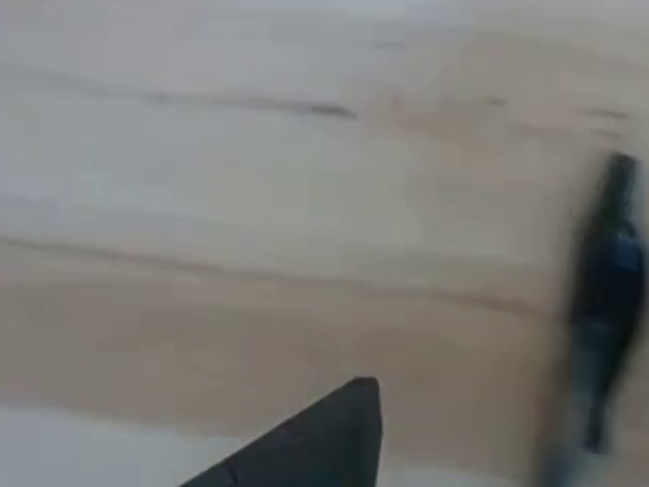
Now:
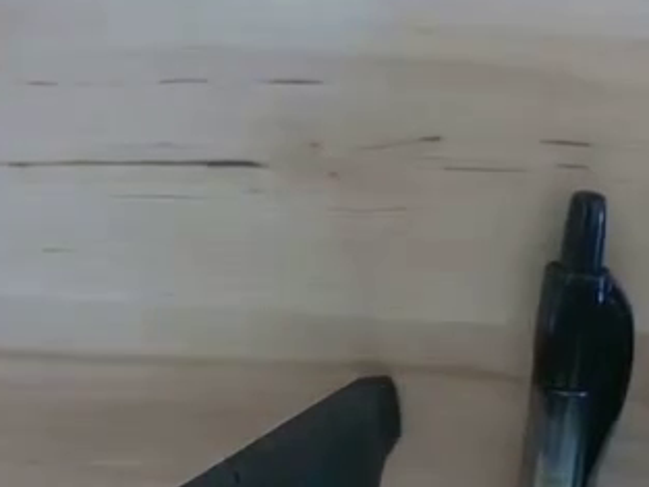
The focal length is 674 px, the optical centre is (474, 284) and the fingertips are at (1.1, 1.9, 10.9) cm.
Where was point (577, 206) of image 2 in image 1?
[612, 170]
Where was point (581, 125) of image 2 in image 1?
[620, 98]
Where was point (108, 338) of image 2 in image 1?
[210, 250]
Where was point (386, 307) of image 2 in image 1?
[443, 243]
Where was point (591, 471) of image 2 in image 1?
[610, 401]
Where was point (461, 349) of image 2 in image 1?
[503, 285]
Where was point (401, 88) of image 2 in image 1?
[472, 59]
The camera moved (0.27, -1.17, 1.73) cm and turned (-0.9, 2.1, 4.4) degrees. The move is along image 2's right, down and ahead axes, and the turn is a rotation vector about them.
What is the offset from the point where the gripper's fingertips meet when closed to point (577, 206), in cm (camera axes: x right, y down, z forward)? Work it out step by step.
In image 1: (612, 170)
Lens distortion: small
Corrected for the turn = (612, 170) rotated by (0.9, -2.1, -4.4) degrees = (577, 151)
Shift in y = 151 - 206 = -55 px
Pixels from centre = 151 - 284 = -133 px
Depth = (focal length · move down - pixels from centre · move ahead) / shift = (674 · (-1.17) - (-133) · 1.73) / (-55) = (-788.58 - (-230.09)) / (-55) = -558.49 / (-55) = 10.2 cm
Right of the camera = (x - centre x) · depth / focal length = (577 - 474) · 10.2 / 674 = 1.6 cm
Down from the camera = (y - centre y) · depth / focal length = (206 - 284) · 10.2 / 674 = -1.2 cm
Offset = (right, down, depth) - fingertips = (1.6, -1.2, 10.2) - (1.1, 1.9, 10.9) = (0.5, -3.1, -0.7) cm
If I closed now, would that point be between the fingertips? no
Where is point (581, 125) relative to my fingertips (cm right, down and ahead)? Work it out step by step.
In image 1: (620, 98)
Lens distortion: small
Corrected for the turn = (620, 98) rotated by (0.9, -2.1, -4.4) degrees = (580, 78)
Shift in y = 78 - 125 = -47 px
Pixels from centre = 78 - 284 = -206 px
Depth = (focal length · move down - pixels from centre · move ahead) / shift = (674 · (-1.17) - (-206) · 1.73) / (-47) = (-788.58 - (-356.38)) / (-47) = -432.2 / (-47) = 9.2 cm
Right of the camera = (x - centre x) · depth / focal length = (581 - 474) · 9.2 / 674 = 1.5 cm
Down from the camera = (y - centre y) · depth / focal length = (125 - 284) · 9.2 / 674 = -2.2 cm
Offset = (right, down, depth) - fingertips = (1.5, -2.2, 9.2) - (1.1, 1.9, 10.9) = (0.4, -4.1, -1.7) cm
If I closed now, would that point be between the fingertips? no
